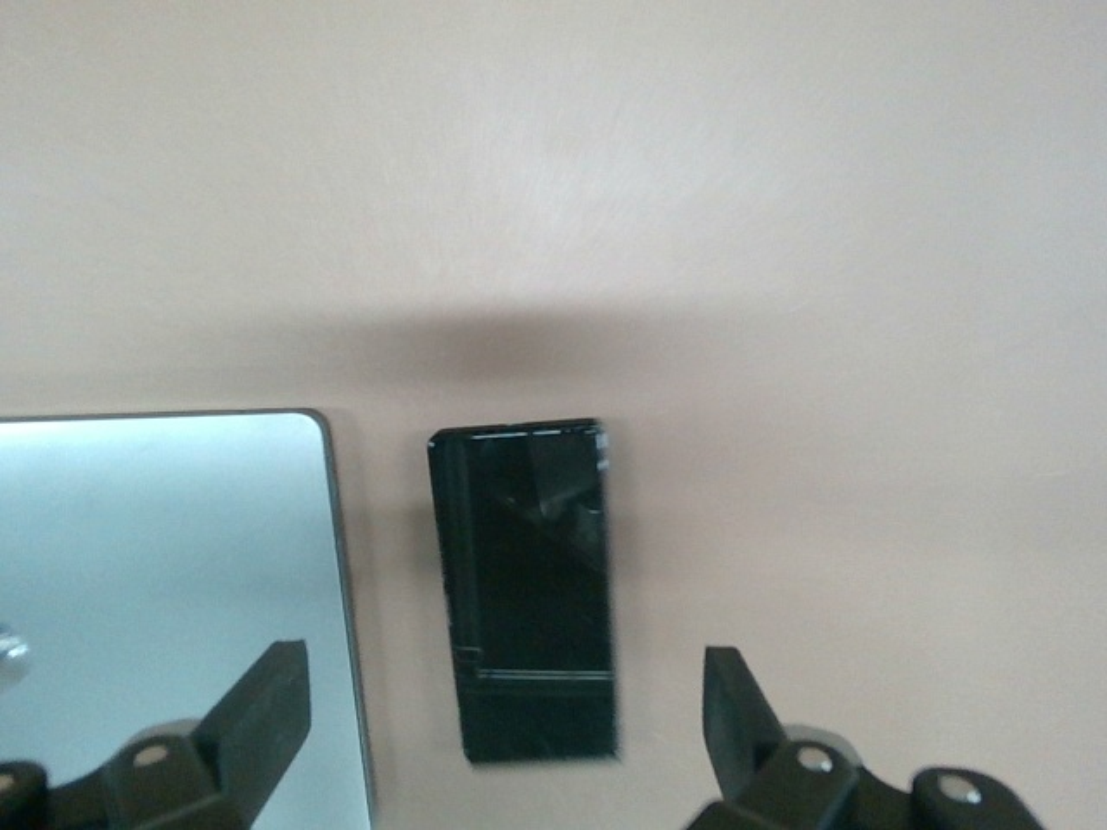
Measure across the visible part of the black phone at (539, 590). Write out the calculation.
Real span ≈ 6.9 cm
Edge pixels: (446, 595), (607, 587)
Span in pixels = √((607 − 446)² + (595 − 587)²) = 161 px
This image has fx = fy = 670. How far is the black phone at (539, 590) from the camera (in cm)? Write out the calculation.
Depth = focal length × real span / span in pixels = 670 × 6.9 / 161 = 28.7 cm
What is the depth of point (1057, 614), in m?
0.298
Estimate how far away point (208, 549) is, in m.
0.281
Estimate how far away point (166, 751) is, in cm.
10.8
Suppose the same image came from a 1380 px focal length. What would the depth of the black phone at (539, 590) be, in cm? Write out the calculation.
Depth = focal length × real span / span in pixels = 1380 × 6.9 / 161 = 59.1 cm
